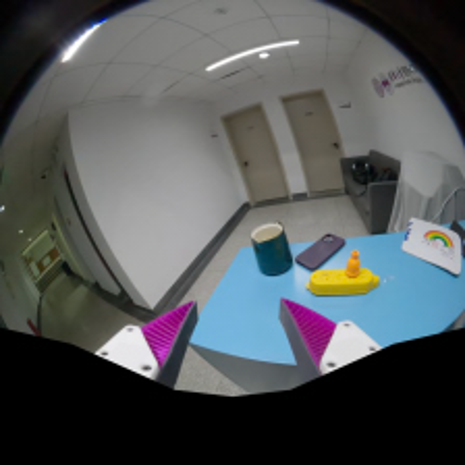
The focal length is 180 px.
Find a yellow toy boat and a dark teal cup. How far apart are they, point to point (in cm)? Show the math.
Yellow toy boat: pixel (345, 275), depth: about 34.2 cm
Dark teal cup: pixel (272, 250), depth: about 44.8 cm
Gap across the image: about 16.0 cm
Depth gap = 44.8 - 34.2 = 10.6 cm
Total distance = sqrt(gap across the image^2 + depth gap^2) = sqrt(16.0^2 + 10.6^2) = 19.2 cm
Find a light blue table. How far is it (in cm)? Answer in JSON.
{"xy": [245, 316], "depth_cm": 38.7}
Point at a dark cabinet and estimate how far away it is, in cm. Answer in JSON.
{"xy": [376, 192], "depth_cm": 127.4}
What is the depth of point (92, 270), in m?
2.097
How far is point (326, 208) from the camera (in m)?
2.633
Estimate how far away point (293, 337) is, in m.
0.105
